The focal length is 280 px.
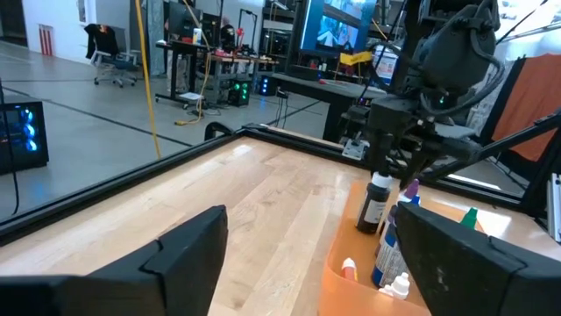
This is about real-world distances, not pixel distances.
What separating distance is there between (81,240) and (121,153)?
7.624 ft

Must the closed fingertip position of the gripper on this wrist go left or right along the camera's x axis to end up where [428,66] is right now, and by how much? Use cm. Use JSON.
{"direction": "right", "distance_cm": 14.0}

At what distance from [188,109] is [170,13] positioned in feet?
4.00

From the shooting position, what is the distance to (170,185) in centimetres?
47.5

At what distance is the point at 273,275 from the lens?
0.33 meters

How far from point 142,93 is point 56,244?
472.5cm

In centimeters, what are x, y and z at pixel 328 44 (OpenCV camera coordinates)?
(21.5, -55.1, 133.9)

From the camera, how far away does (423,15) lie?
339 mm

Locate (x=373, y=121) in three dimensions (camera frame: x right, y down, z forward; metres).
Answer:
(0.113, -0.049, 0.353)

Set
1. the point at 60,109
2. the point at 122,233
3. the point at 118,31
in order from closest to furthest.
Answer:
the point at 122,233 → the point at 60,109 → the point at 118,31

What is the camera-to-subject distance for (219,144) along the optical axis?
27.04 inches

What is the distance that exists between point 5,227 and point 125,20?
5.92 meters

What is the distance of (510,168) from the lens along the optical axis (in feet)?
12.83

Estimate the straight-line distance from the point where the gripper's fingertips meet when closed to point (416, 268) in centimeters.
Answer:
4.1

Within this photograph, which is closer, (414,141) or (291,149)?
(414,141)

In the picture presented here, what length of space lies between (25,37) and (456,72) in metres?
6.84

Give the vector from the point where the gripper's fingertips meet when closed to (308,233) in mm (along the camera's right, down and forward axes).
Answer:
(28, 88, 309)

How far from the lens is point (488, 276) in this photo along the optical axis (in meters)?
0.06

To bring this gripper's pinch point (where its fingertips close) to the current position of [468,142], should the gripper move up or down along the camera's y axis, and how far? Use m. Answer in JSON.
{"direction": "up", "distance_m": 0.041}

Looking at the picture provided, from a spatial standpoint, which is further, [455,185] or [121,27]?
[121,27]

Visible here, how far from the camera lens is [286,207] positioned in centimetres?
47.9

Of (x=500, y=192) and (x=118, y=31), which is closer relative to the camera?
(x=500, y=192)

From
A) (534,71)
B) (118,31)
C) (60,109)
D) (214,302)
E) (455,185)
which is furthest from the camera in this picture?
(118,31)

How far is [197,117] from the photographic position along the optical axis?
373.1cm

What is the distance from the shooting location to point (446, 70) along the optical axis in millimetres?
286

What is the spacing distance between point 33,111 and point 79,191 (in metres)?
2.09

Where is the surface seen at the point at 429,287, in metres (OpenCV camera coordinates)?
(0.044, 0.038, 0.084)
